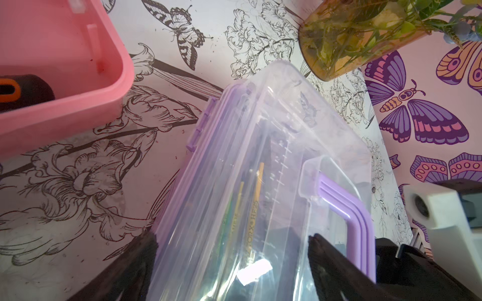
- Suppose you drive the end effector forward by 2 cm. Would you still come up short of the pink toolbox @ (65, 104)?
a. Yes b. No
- a.
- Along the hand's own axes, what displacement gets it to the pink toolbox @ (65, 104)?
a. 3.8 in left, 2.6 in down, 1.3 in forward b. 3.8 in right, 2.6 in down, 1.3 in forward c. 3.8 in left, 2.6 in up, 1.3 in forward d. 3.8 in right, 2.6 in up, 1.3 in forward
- c.
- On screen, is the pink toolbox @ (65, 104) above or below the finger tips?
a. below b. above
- b.
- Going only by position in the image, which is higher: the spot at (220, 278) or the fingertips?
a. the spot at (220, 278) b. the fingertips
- b.
